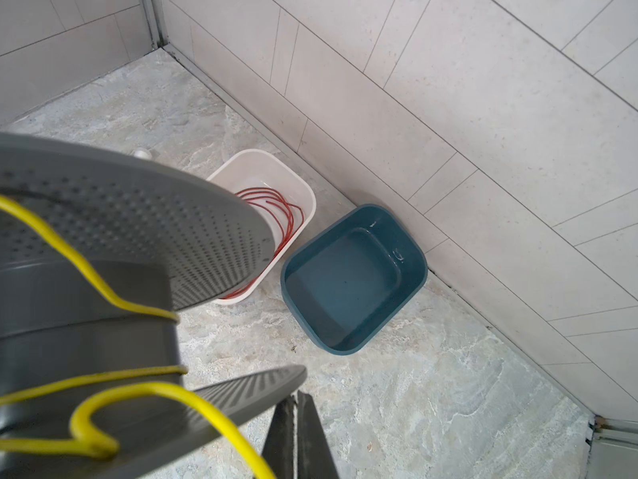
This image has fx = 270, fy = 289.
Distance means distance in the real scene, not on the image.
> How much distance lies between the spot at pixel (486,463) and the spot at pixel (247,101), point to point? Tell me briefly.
roughly 76.8 cm
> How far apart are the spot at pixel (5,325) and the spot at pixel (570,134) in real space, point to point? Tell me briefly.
Roughly 47.4 cm.
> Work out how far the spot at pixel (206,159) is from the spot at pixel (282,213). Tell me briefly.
17.6 cm or so.
